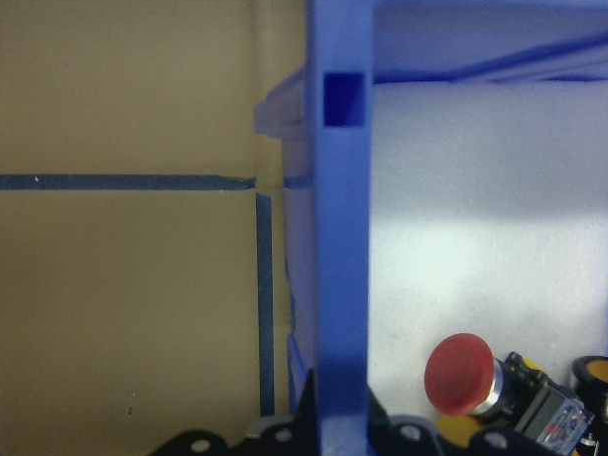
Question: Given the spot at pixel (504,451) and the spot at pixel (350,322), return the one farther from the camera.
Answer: The spot at pixel (504,451).

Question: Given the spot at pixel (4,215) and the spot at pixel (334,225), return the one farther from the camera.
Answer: The spot at pixel (4,215).

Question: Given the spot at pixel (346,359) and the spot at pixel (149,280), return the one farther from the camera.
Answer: The spot at pixel (149,280).

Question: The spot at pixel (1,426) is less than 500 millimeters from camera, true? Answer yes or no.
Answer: Yes.

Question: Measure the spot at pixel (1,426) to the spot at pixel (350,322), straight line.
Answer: 334 millimeters.

